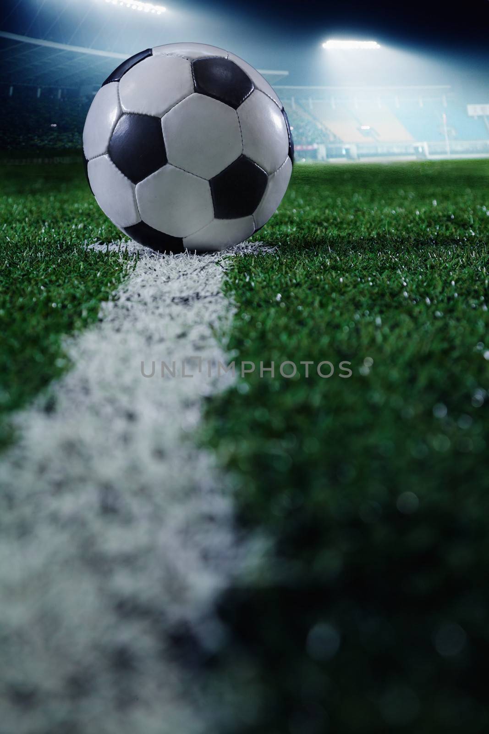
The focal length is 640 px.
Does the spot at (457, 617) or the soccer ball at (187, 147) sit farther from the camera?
The soccer ball at (187, 147) lies farther out.
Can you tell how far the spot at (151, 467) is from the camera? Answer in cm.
I'd say 37.4 cm.
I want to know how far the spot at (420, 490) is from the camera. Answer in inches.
13.7 in, roughly.
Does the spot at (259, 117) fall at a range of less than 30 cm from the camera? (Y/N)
N
